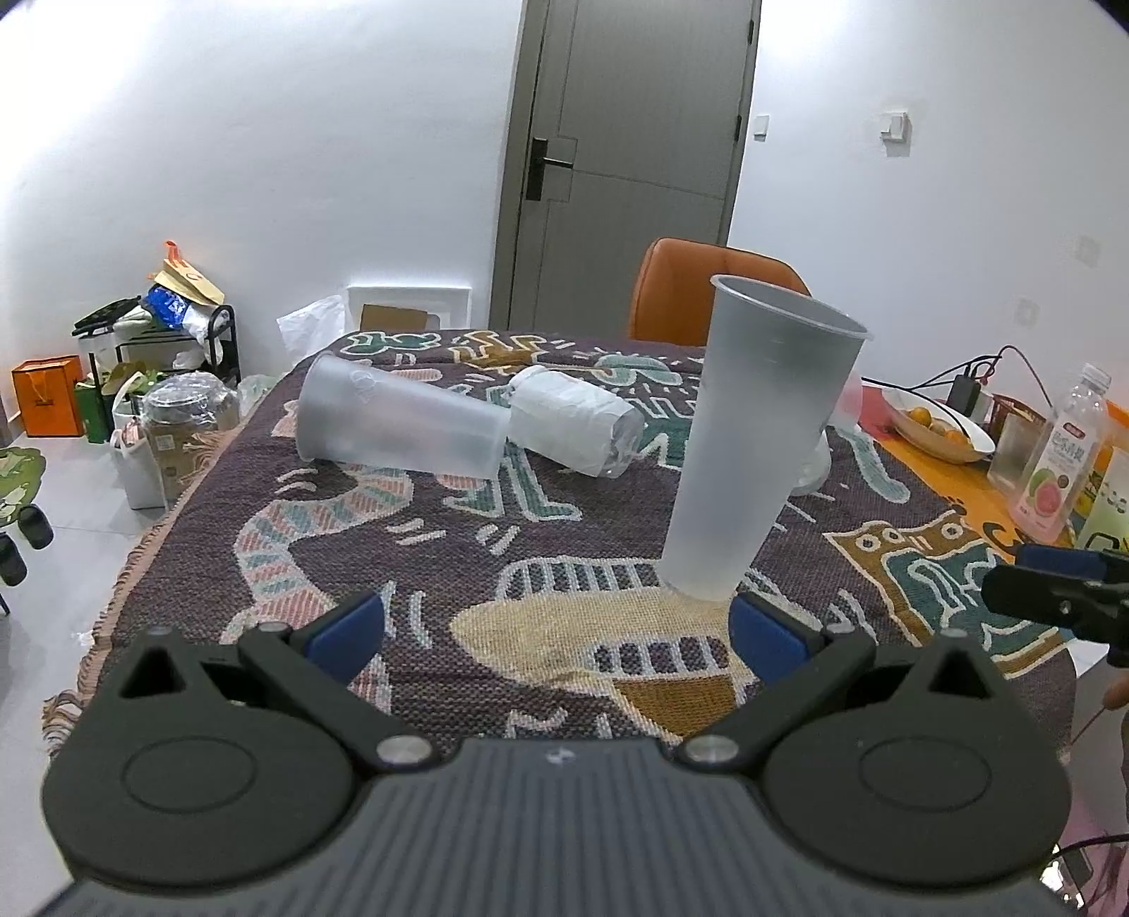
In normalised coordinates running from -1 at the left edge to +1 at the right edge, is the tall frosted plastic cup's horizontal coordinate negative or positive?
positive
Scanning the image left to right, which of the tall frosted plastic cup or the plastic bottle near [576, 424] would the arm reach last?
the tall frosted plastic cup
